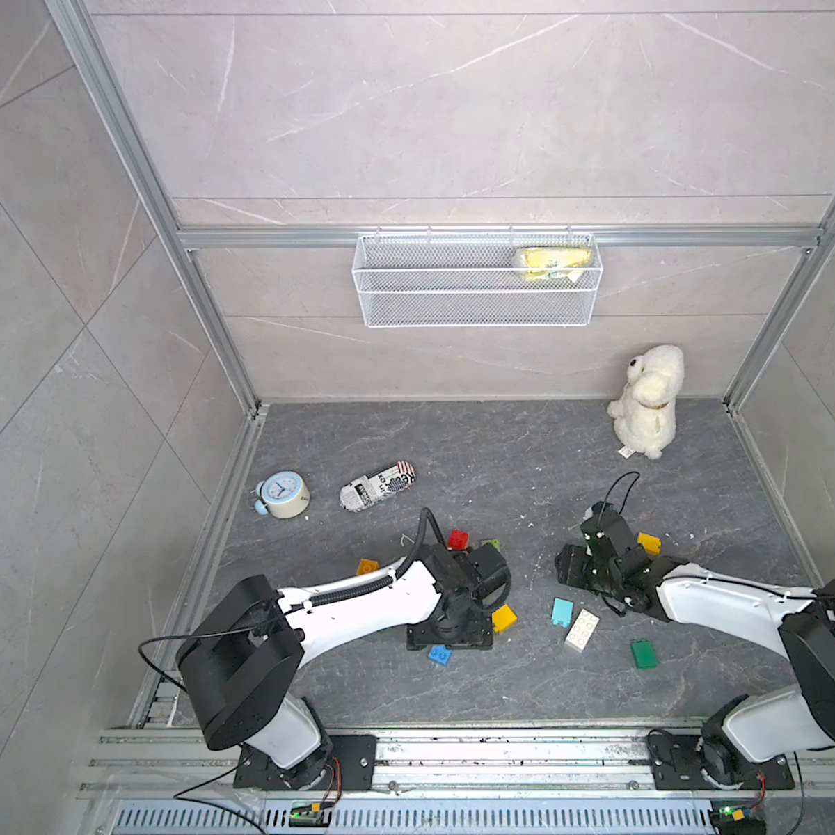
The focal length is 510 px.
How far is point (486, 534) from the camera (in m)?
1.000
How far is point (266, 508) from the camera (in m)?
1.001
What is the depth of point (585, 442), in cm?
114.8
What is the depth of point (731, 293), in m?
1.054
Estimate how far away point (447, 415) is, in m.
1.211
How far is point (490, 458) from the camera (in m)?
1.124
